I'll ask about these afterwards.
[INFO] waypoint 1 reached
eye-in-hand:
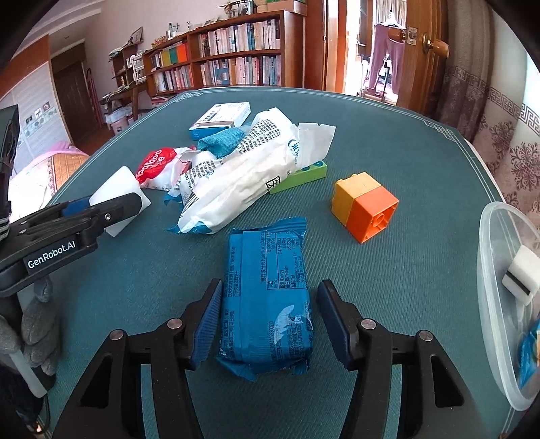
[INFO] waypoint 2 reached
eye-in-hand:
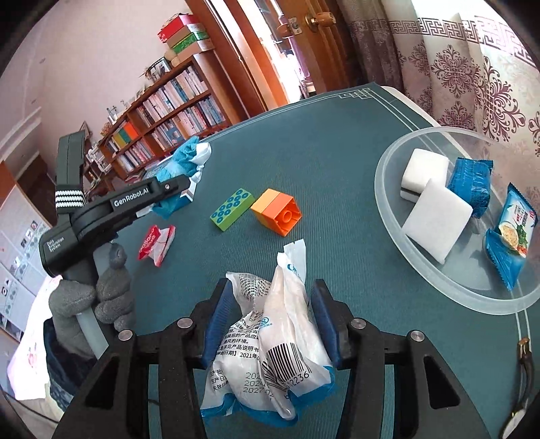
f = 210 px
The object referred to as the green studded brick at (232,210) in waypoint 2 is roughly 61 millimeters long.
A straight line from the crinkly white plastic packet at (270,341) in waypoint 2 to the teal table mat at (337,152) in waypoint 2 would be 266 millimeters long.
